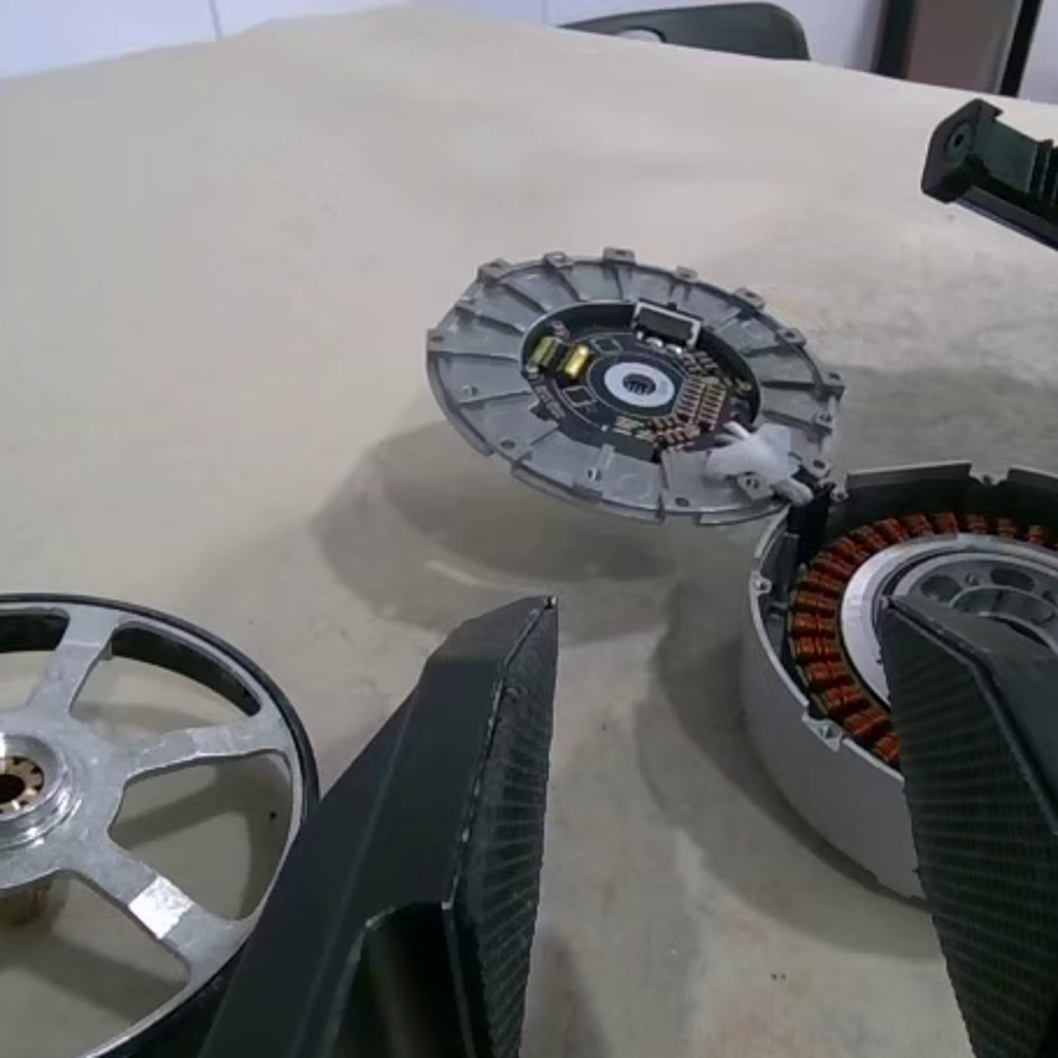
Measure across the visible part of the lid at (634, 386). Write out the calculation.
Actual span ≈ 8.3 cm
Edge pixels: (435, 328), (828, 443)
Apparent span = sqrt((828 - 435)^2 + (443 - 328)^2) = 409 px
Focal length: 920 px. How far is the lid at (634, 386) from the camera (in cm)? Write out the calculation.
Depth = focal length * actual span / apparent span = 920 * 8.3 / 409 = 18.7 cm
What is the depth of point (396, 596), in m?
0.195
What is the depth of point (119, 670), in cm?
17.1
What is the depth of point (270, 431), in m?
0.241
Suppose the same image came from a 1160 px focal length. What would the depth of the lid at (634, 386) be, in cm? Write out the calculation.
Depth = focal length * actual span / apparent span = 1160 * 8.3 / 409 = 23.5 cm
